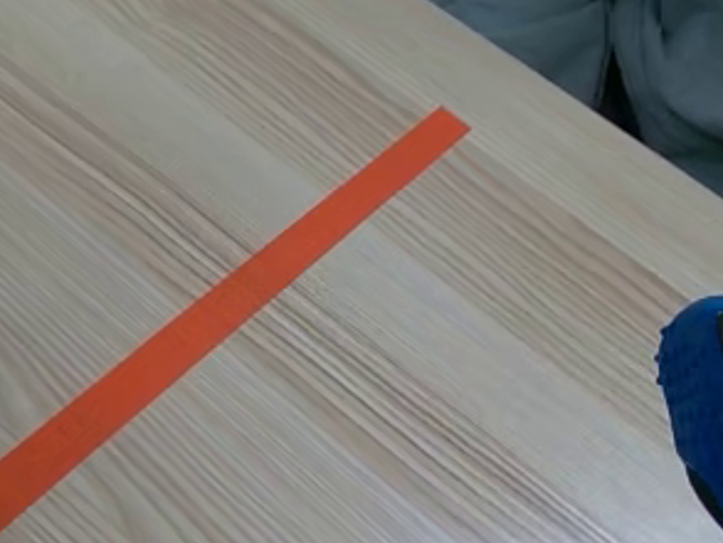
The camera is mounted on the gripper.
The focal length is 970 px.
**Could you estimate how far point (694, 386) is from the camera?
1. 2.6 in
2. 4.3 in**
2. 4.3 in

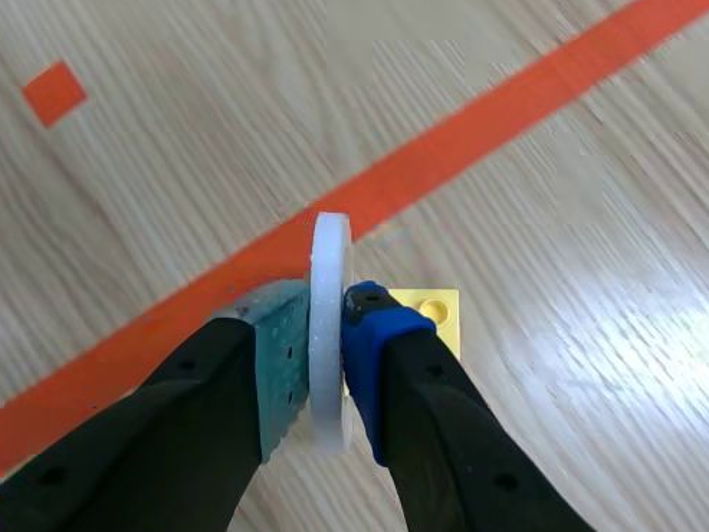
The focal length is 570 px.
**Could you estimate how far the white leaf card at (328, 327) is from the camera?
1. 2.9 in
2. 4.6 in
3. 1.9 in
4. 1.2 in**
2. 4.6 in

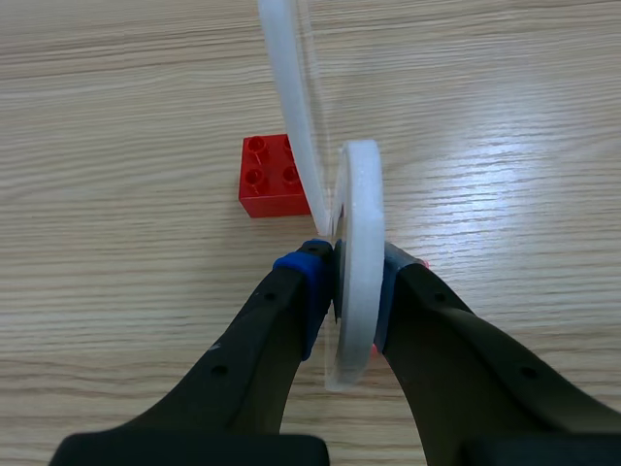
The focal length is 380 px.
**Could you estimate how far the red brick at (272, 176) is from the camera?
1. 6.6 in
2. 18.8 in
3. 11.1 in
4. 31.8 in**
1. 6.6 in

